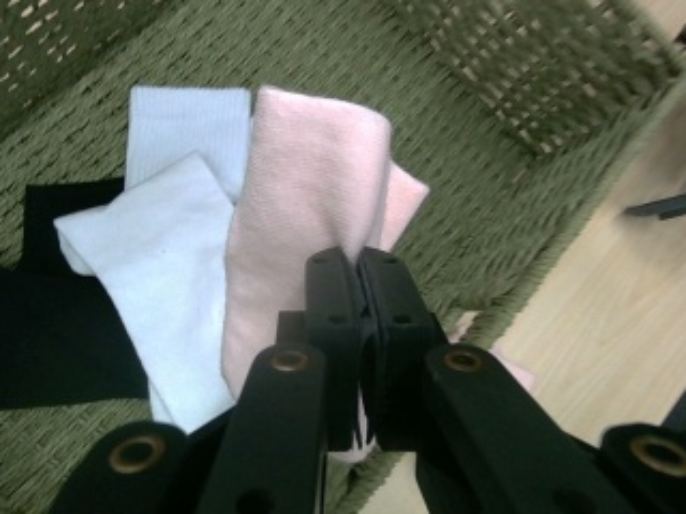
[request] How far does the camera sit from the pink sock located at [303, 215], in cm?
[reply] Depth: 12.4 cm.
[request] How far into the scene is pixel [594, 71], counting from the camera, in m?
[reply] Pixel [594, 71] sits about 0.258 m away.
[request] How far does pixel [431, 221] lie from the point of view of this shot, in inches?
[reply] That's 12.1 in.
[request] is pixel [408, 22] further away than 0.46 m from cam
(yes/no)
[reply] no
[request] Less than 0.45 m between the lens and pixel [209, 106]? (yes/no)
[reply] yes
